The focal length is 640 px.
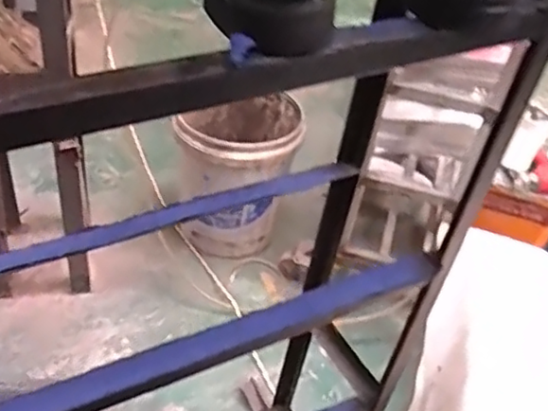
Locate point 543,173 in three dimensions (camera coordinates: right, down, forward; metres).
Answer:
(0.591, -0.069, 1.447)

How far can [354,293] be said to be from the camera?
0.667 metres

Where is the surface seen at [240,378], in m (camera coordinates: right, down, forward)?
(-0.071, 0.369, 1.351)

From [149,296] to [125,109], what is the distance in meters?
1.249

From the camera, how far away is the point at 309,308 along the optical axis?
2.117 ft

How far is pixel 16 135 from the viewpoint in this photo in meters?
0.339

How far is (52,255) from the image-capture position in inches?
25.82

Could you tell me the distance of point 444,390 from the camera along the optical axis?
3.715 ft

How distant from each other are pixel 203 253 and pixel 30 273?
16.50 inches

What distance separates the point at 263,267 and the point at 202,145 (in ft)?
1.194

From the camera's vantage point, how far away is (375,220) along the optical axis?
1.764 metres

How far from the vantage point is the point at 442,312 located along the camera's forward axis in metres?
1.255

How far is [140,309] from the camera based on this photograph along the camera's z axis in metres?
1.556

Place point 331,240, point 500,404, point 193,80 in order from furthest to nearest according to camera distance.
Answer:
point 500,404, point 331,240, point 193,80

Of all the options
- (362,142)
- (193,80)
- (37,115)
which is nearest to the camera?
(37,115)

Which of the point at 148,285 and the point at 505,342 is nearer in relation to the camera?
the point at 505,342

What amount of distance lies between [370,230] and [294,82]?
53.44 inches

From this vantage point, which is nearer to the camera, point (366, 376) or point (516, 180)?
point (366, 376)

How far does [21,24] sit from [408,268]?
82.1cm

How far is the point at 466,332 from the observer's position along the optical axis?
3.843 feet

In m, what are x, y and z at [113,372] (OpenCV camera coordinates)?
(-0.143, 0.149, 0.556)

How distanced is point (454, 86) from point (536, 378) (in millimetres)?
541

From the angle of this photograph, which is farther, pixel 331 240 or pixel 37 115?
pixel 331 240
